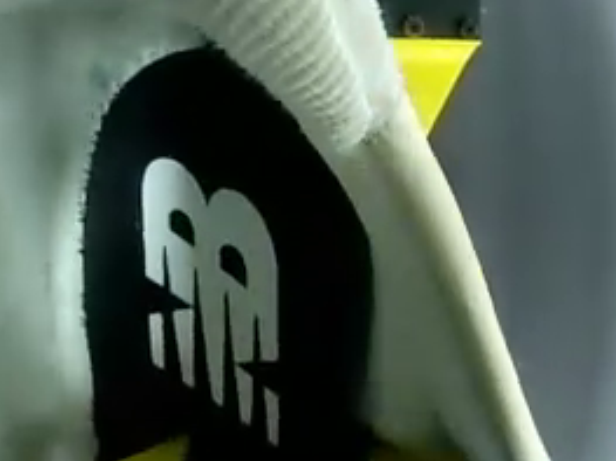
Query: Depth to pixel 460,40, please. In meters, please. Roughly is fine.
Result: about 0.08 meters
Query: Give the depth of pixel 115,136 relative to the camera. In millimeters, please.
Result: about 101 millimeters
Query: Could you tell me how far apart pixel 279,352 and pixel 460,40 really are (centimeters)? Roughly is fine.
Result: about 7 centimeters
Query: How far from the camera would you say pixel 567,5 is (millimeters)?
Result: about 139 millimeters
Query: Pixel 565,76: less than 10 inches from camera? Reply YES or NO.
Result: YES
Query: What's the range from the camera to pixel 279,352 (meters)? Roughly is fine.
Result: about 0.10 meters
